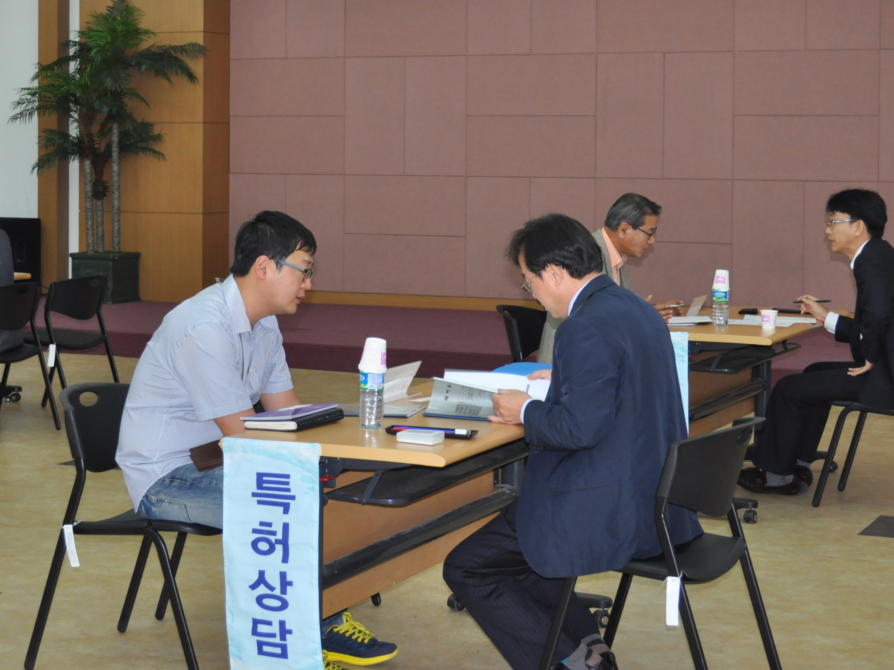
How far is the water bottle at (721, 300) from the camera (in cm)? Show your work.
Opposite edges: (721, 269), (720, 326)
Physical size: about 24.3 cm
Size in pixels = sqrt((721 - 720)^2 + (326 - 269)^2) = 57 px
Focal length: about 1870 px
Distance from the camera = focal length * physical size / size in pixels = 1870 * 24.3 / 57 = 797.2 cm
